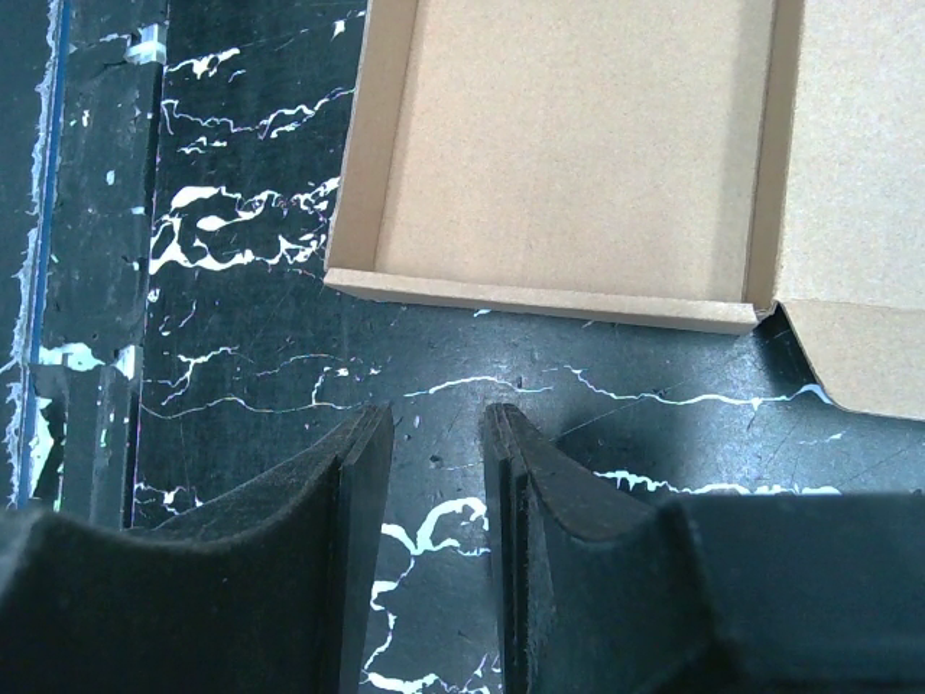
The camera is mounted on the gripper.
* **the thin brown corrugated-cardboard paper box at pixel x=672, y=165 offset left or right (metres; use signs: + is right):** 0.08
